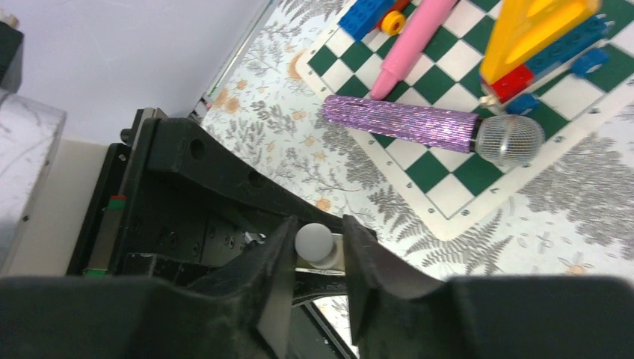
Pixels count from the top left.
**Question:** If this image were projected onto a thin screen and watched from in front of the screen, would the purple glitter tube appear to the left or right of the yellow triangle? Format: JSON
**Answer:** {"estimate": "left"}

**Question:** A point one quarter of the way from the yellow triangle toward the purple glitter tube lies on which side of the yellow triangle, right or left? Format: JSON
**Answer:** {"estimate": "left"}

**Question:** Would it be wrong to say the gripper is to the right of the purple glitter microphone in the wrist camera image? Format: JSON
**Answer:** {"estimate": "yes"}

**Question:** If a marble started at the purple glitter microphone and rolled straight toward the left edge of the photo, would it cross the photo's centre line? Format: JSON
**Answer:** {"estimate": "yes"}

